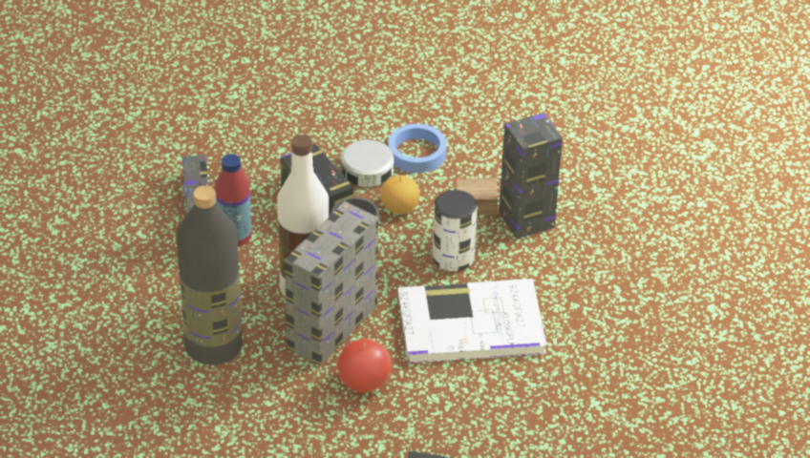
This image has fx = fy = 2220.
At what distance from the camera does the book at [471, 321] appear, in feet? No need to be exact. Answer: 11 feet or so.
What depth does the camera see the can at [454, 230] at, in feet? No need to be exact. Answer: I'd estimate 11 feet.
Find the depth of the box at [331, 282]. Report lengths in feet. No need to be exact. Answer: Somewhere near 11 feet.
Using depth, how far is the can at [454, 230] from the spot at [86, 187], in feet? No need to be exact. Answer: ~2 feet
